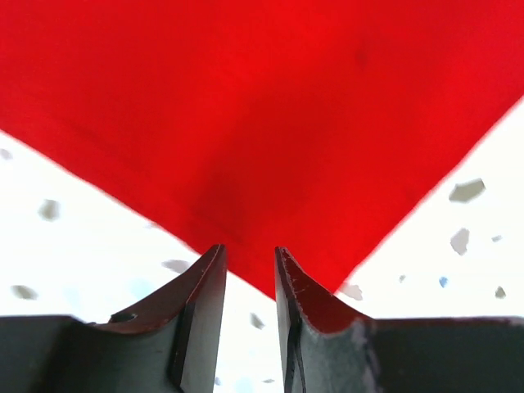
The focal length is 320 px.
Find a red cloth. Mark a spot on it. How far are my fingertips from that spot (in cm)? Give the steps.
Where the fingertips would meet: at (249, 251), depth: about 14.8 cm
Red cloth: at (259, 126), depth: about 17.3 cm
Ahead = object depth - fingertip depth = 17.3 - 14.8 = 2.5 cm
Right of the fingertips: about 0.4 cm
Down from the fingertips: about -6.4 cm
Distance = sqrt(ahead^2 + right^2 + down^2) = sqrt(2.5^2 + 0.4^2 + (-6.4)^2) = 6.9 cm
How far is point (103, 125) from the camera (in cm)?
17.5
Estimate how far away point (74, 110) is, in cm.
17.2
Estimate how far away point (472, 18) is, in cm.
14.8
